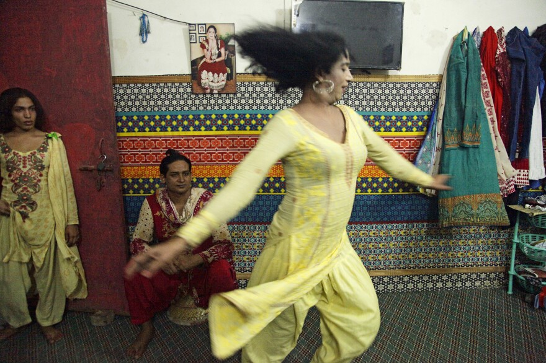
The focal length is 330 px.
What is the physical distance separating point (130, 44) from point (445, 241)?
9.61ft

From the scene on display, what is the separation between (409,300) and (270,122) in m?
2.14

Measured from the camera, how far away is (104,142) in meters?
2.22

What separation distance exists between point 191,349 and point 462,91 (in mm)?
2552

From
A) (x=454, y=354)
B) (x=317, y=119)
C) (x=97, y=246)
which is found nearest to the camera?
(x=317, y=119)

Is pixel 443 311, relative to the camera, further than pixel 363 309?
Yes

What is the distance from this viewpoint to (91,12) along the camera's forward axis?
2.07 m

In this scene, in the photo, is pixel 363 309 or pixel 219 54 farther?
pixel 219 54

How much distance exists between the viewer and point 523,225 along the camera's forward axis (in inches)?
110

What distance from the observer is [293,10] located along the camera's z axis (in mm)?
2223

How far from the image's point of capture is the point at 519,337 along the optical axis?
215cm

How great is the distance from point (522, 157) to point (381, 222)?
1147 mm

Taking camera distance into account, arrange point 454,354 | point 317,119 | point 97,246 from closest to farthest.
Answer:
point 317,119 < point 454,354 < point 97,246

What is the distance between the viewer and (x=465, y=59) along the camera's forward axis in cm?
236

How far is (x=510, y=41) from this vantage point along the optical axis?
241 cm

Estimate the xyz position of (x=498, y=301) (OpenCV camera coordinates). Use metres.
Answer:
(1.79, 0.96, 2.59)

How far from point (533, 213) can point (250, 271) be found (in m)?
2.20

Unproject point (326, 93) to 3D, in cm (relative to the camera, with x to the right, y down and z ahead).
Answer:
(22, -36, 133)

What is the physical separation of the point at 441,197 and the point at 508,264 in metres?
1.01

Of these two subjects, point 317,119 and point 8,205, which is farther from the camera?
point 8,205

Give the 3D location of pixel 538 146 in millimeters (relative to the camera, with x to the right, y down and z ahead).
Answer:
(2003, -265, 2463)

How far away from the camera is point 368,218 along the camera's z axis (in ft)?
8.71

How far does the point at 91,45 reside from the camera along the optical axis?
2115mm
